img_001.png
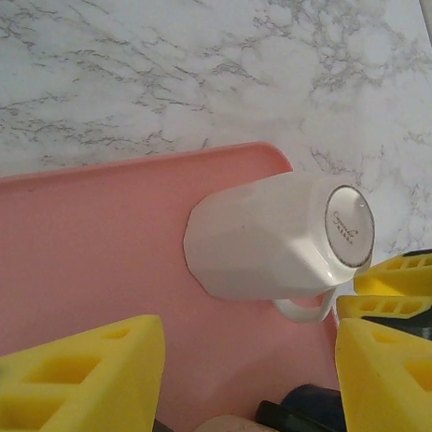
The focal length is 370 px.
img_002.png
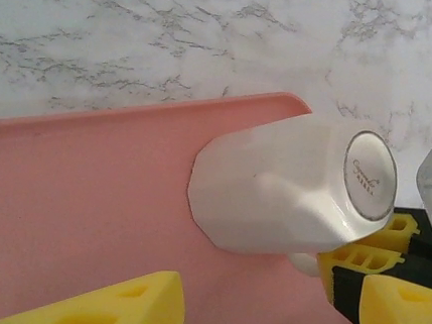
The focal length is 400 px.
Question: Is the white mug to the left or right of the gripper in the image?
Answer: right

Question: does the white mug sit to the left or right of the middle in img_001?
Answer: right

